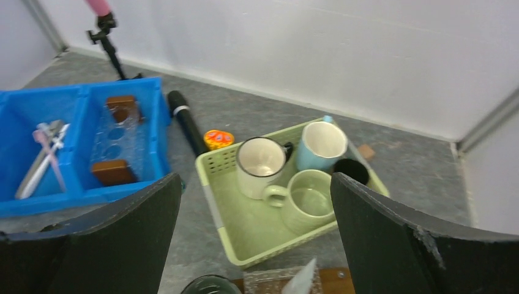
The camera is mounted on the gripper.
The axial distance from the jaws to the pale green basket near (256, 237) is 3.8 in.
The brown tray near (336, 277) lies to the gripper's right.
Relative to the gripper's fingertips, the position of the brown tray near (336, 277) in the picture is lower.
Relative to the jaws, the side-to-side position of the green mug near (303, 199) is 3.6 in right.
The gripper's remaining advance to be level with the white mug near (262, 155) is 8.8 in.
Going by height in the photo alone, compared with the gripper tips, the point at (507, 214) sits lower.
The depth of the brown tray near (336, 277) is 16.9 in.
